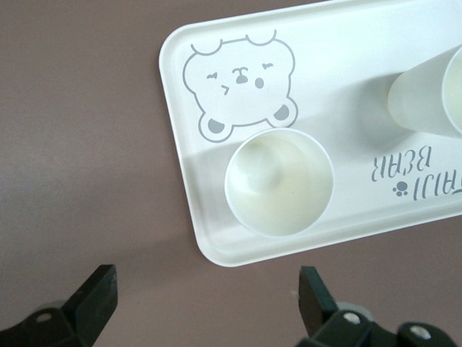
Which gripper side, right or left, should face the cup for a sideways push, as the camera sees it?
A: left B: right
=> B
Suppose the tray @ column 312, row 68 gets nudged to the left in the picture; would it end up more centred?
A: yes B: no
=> A
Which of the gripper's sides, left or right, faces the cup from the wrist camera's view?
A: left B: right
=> B
